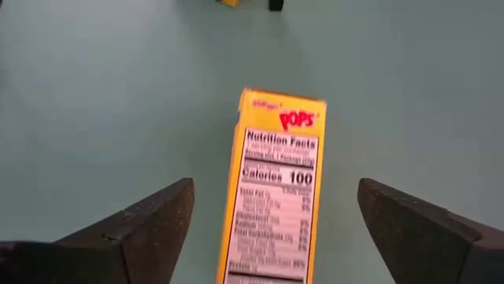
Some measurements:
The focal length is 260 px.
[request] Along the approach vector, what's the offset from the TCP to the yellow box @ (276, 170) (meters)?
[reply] Projected onto the approach axis, the distance from the fingertips to the yellow box @ (276, 170) comes to 0.012 meters.
